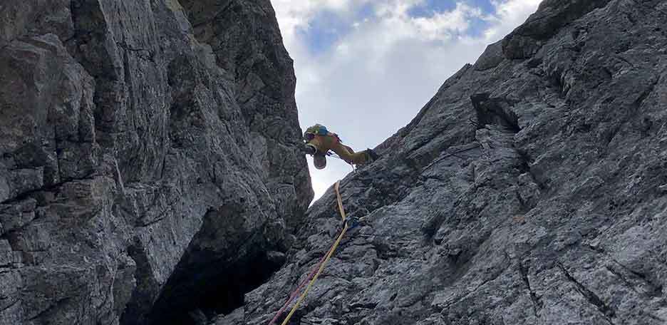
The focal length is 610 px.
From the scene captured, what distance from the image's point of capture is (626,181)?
6.91 metres

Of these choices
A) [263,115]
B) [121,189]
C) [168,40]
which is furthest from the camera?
[263,115]

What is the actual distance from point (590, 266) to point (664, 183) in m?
1.23

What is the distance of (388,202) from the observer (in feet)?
39.9

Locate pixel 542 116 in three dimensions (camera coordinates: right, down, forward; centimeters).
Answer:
(332, -73, 975)

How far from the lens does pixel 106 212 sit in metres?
7.88

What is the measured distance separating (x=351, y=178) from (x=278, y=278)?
312cm

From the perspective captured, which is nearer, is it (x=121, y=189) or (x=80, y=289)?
(x=80, y=289)

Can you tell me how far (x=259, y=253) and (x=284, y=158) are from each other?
254 centimetres

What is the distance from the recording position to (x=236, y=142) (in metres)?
12.7

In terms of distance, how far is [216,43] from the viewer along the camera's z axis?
13766 millimetres

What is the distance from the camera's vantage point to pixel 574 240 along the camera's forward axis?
6.75 metres

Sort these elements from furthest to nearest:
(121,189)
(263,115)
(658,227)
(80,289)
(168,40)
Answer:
(263,115), (168,40), (121,189), (80,289), (658,227)

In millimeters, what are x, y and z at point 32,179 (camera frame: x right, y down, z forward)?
(-3394, 189, 6914)

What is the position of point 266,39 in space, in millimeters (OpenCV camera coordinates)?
(-1602, -2956, 14750)

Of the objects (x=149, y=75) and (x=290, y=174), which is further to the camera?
(x=290, y=174)

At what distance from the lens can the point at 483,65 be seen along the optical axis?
14.3m

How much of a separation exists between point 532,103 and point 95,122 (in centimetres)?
704

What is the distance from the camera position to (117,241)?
806 centimetres

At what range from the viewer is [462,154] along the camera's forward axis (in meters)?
11.4

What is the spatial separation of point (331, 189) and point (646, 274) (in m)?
9.78

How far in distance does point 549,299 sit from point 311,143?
10.2m

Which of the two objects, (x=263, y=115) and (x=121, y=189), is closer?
(x=121, y=189)
